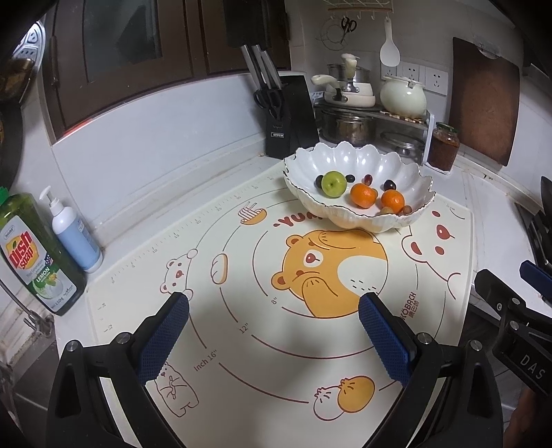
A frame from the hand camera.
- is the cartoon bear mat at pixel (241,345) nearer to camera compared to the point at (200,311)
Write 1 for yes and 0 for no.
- 1
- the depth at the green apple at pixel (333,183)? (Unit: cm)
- 36.2 cm
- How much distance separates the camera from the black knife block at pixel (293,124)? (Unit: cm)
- 49.8 cm
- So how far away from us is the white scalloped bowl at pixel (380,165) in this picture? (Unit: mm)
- 427 mm
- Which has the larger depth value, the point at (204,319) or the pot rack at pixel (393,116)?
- the pot rack at pixel (393,116)
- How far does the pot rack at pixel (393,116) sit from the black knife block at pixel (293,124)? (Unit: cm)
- 30.8 cm
